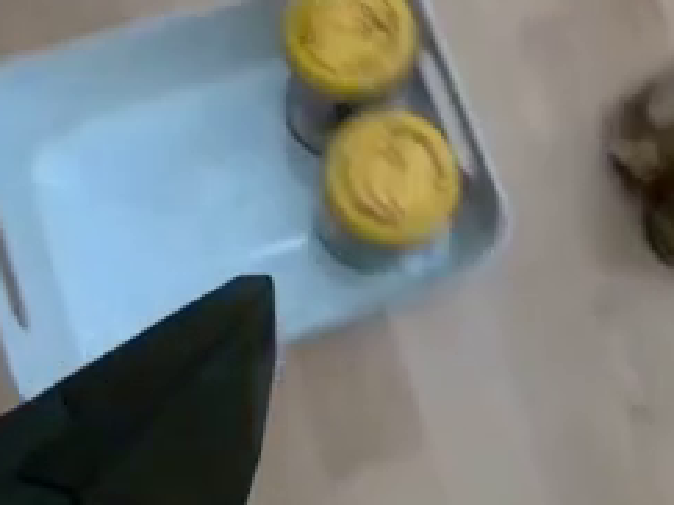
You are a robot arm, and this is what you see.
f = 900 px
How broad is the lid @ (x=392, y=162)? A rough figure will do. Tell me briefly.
Somewhere near 48 mm.

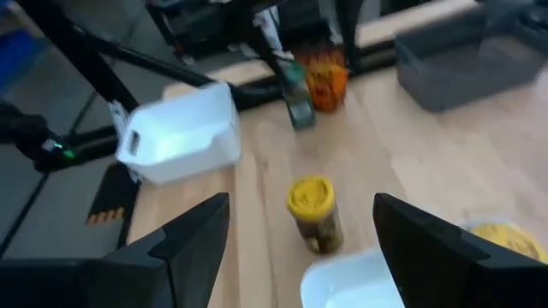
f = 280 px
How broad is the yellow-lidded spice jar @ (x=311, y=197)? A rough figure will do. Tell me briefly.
Somewhere near 42 mm.

